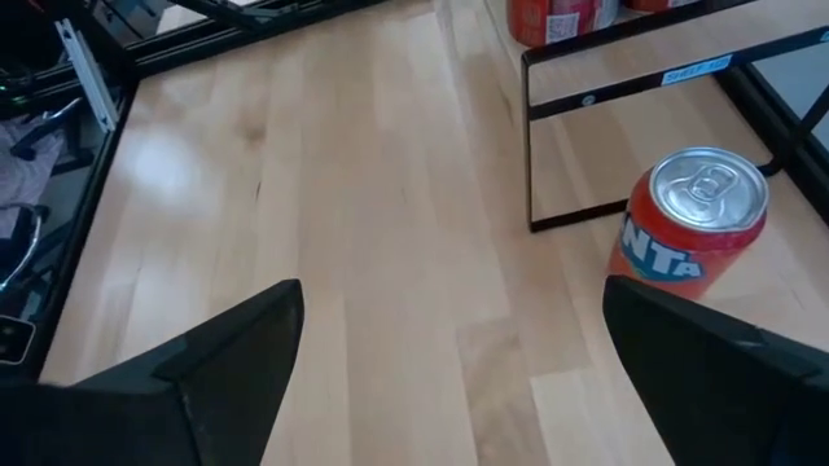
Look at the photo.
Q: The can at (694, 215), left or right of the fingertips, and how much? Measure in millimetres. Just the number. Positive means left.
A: -136
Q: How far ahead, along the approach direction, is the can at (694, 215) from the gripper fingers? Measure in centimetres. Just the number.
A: 11
